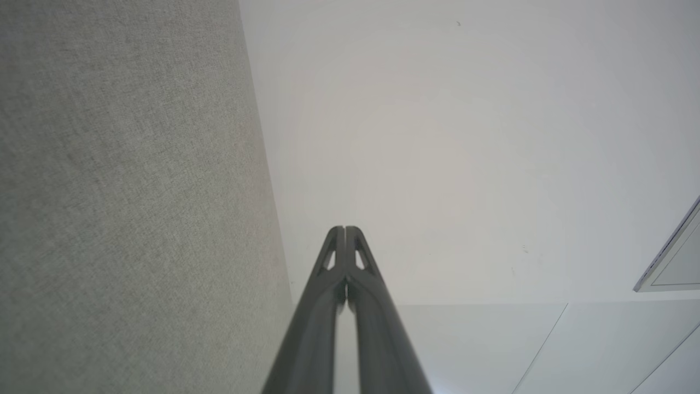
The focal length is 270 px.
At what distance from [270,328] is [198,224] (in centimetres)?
24.9

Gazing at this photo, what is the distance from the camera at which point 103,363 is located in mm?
146

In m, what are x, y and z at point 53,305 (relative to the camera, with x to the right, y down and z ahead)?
(-0.143, 0.055, 0.121)

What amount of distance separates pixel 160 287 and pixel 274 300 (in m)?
0.256

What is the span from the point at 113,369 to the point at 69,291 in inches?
2.38

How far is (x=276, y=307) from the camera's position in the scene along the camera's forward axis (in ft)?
1.435

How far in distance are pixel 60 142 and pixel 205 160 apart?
120 millimetres

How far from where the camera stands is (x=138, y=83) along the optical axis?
0.543ft

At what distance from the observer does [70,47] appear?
12.4cm

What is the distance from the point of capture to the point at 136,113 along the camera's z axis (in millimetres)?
166

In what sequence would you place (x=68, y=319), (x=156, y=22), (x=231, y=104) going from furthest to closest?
(x=231, y=104), (x=156, y=22), (x=68, y=319)

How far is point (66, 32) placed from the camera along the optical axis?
121 millimetres

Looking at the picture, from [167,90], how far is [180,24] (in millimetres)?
61

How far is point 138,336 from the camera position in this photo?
0.552 ft

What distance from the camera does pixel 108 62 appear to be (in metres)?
0.144

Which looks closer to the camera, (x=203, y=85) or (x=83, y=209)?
(x=83, y=209)

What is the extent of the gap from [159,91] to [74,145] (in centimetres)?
7.3

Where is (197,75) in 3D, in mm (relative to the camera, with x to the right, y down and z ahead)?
(-134, -101, 231)

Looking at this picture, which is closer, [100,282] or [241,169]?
[100,282]

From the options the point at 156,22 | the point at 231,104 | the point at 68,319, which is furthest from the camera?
the point at 231,104

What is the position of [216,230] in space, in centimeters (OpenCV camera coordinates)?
(-12.8, 3.8, 25.6)

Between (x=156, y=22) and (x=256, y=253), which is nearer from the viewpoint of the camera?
(x=156, y=22)

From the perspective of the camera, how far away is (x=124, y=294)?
0.159 metres
